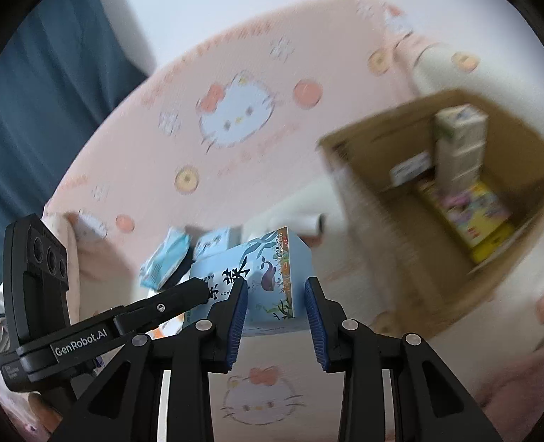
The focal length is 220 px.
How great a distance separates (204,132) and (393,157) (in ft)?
1.30

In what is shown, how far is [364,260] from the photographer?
33.9 cm

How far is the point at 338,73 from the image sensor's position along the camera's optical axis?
40.7 centimetres

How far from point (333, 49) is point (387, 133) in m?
0.30

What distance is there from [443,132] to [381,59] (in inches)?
11.17

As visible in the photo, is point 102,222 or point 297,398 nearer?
point 297,398

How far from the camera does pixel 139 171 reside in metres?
0.48

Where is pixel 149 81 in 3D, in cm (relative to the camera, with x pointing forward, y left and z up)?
(37.2, 28.6, 32.9)

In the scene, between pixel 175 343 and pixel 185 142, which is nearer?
pixel 175 343

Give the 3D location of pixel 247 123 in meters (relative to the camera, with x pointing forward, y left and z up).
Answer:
(0.460, 0.057, 0.223)

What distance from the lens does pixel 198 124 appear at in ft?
1.47

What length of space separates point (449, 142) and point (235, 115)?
0.43 m

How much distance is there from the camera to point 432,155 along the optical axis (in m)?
0.28

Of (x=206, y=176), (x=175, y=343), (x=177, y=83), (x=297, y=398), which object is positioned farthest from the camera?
(x=206, y=176)

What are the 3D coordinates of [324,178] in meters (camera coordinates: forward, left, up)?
(0.502, -0.125, 0.100)

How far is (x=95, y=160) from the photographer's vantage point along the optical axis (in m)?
0.44

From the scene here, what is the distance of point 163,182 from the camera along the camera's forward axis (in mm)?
503

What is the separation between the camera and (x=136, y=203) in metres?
0.52

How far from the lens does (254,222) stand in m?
0.52

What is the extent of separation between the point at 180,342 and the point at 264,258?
0.08 metres

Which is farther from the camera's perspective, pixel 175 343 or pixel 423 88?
pixel 423 88

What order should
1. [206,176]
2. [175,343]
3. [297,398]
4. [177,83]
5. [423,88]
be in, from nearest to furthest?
[175,343]
[297,398]
[423,88]
[177,83]
[206,176]

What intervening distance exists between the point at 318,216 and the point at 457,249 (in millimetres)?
269
